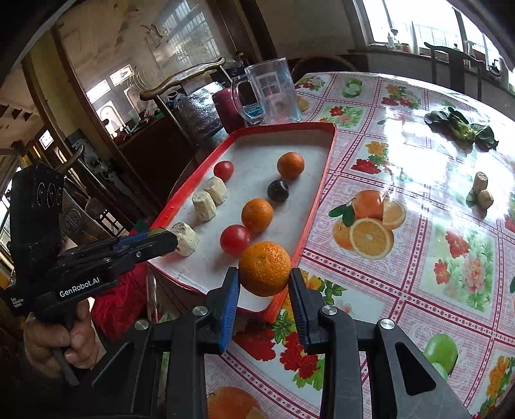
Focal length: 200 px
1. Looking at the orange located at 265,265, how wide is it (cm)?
About 3.1 centimeters.
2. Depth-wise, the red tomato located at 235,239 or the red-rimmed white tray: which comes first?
The red tomato.
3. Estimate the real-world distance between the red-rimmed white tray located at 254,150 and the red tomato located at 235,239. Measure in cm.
About 21.1 centimeters.
